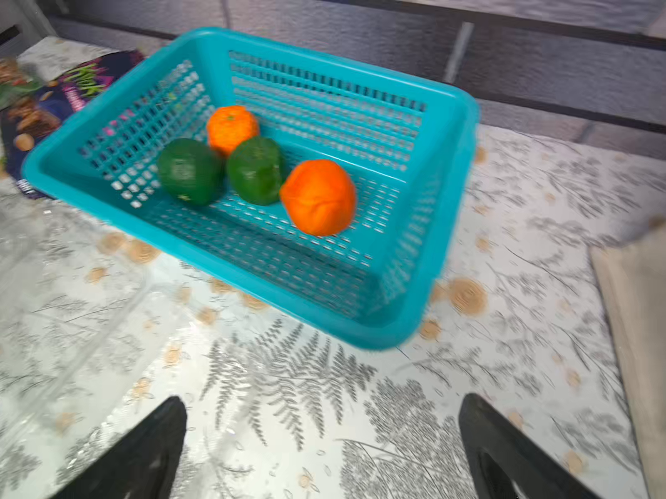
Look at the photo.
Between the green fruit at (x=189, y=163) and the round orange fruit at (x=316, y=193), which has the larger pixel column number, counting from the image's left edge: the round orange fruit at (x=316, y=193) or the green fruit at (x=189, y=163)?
the round orange fruit
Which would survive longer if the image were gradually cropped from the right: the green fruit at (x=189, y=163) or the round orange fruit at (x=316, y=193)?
the green fruit
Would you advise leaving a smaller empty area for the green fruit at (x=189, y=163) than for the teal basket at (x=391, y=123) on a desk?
yes
